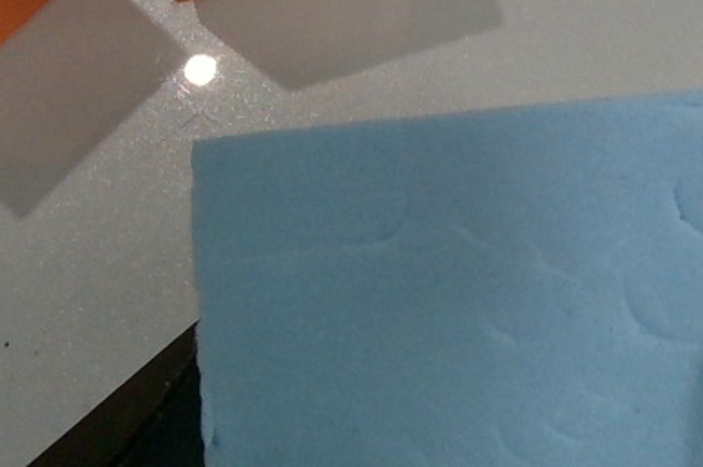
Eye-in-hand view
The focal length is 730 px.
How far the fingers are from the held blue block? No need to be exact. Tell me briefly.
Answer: Estimated at 0.04 metres.
